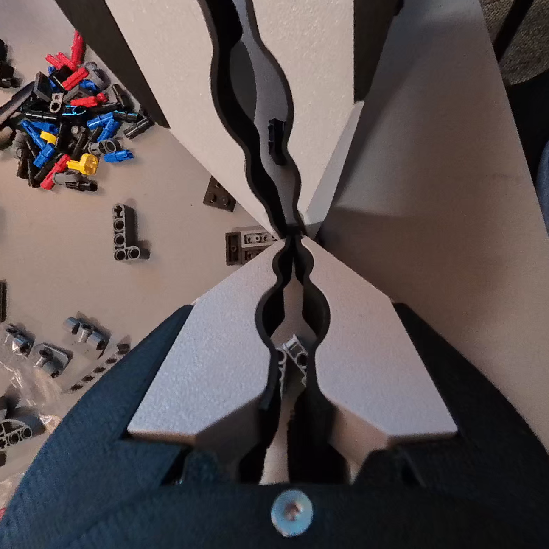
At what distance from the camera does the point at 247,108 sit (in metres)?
0.140

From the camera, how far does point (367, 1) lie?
81 millimetres

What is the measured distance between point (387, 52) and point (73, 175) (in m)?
0.175

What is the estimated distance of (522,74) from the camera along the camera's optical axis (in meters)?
0.825

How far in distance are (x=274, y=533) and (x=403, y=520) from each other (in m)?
0.018

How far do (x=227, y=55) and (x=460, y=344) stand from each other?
140 millimetres

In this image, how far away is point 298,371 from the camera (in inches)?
6.26

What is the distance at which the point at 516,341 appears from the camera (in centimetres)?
13.7

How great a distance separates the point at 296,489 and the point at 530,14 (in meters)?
1.236

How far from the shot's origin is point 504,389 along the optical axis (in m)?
0.136

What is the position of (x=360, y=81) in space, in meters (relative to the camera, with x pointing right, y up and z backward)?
(0.024, 0.054, -0.094)

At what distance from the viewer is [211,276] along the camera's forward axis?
0.175 m

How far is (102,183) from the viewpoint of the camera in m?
0.197

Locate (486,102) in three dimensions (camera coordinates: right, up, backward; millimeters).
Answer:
(96, 77, -148)

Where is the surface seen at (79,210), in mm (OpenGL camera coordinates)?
(-108, 36, -199)

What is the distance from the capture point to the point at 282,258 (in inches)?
4.68
